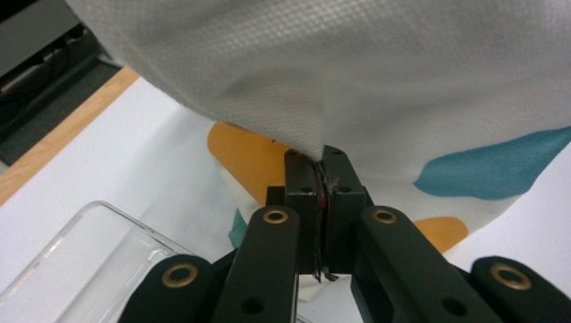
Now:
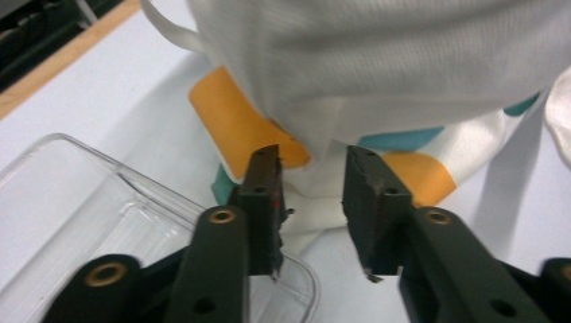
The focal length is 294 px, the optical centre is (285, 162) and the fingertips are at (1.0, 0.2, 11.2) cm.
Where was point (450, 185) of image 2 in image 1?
[462, 233]
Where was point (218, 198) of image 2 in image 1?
[235, 244]
